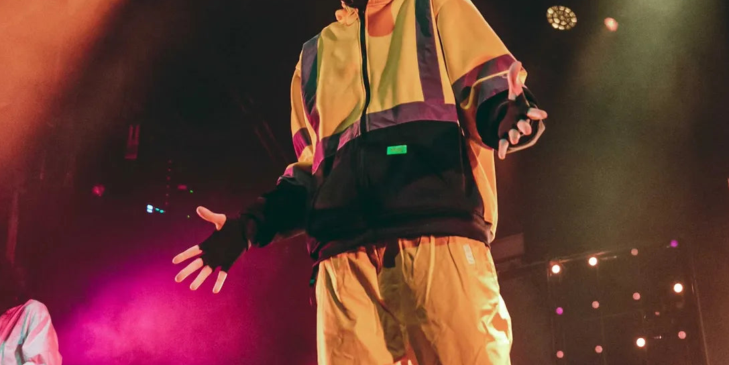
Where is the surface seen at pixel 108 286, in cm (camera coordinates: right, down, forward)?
(-209, 85, 642)

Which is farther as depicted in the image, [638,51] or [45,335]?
[638,51]

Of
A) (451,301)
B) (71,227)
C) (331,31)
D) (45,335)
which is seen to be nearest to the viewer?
(451,301)

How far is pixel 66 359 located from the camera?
593cm

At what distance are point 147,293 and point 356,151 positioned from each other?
17.1 feet

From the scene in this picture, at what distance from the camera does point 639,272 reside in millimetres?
7721

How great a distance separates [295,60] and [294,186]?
527cm

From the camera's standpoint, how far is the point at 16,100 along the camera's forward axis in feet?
20.3

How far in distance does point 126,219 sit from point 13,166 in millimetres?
1038

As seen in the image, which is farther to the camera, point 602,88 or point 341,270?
point 602,88

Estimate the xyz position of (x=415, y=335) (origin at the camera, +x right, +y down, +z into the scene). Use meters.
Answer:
(0.11, 0.34, 1.78)

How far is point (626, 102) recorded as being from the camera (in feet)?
24.3

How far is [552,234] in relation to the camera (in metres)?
8.32

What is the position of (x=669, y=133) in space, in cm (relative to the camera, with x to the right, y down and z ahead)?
(269, -43, 746)

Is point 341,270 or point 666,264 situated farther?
point 666,264

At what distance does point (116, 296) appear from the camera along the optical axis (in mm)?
6443

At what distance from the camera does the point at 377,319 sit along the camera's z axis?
183cm

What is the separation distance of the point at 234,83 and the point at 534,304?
3.76m

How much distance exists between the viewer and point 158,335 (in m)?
6.71

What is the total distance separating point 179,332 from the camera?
6923mm

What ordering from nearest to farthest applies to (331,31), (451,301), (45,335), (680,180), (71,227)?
(451,301) < (331,31) < (45,335) < (71,227) < (680,180)

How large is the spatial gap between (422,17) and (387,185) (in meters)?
0.48

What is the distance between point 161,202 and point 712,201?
4849 mm
